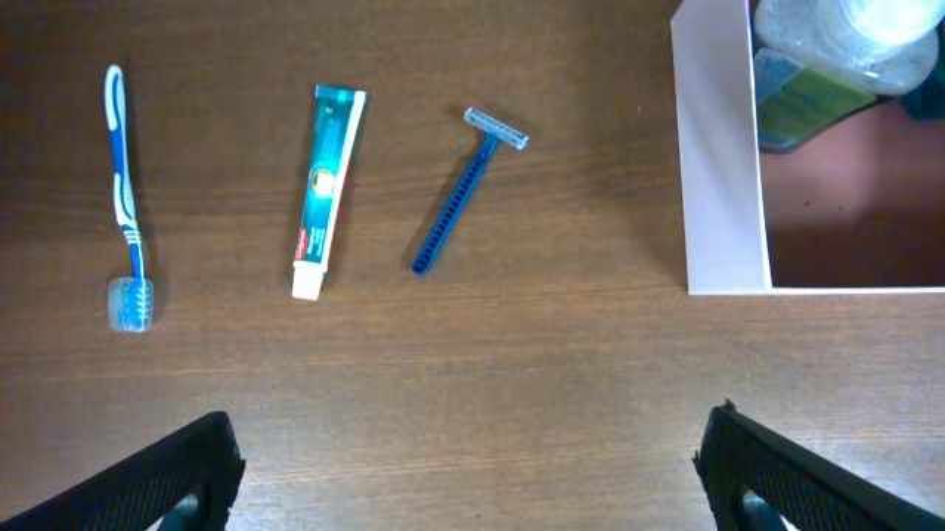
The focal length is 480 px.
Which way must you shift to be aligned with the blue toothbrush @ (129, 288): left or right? Left
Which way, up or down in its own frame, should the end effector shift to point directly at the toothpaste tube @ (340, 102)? Up
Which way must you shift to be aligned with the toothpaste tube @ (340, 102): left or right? Left
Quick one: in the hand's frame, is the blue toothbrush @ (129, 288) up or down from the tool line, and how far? 8.0 cm down
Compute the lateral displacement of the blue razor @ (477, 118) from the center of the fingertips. 0.3 cm to the right
